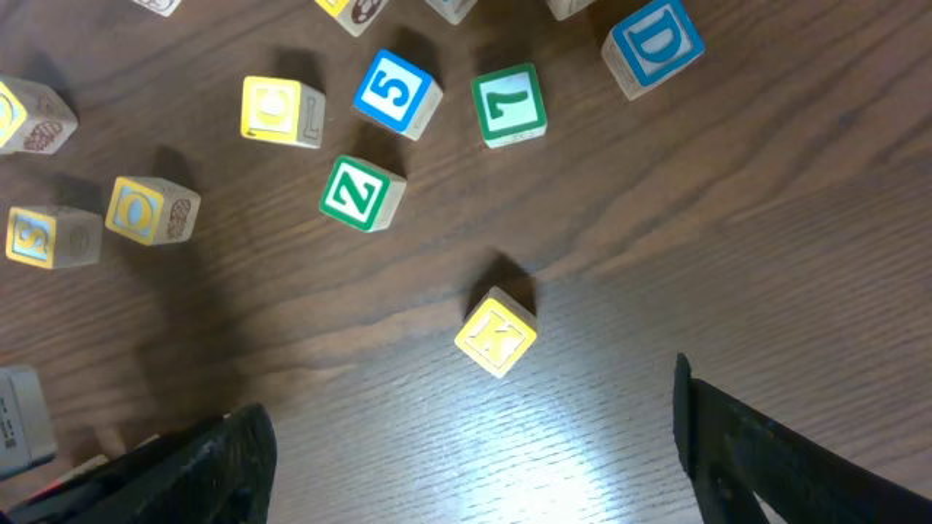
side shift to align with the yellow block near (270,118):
left: 0.096m
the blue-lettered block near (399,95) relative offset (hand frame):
left: 0.030m, up: 0.049m and forward: 0.164m
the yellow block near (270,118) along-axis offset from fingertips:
0.169m
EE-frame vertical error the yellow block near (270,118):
up: 0.038m
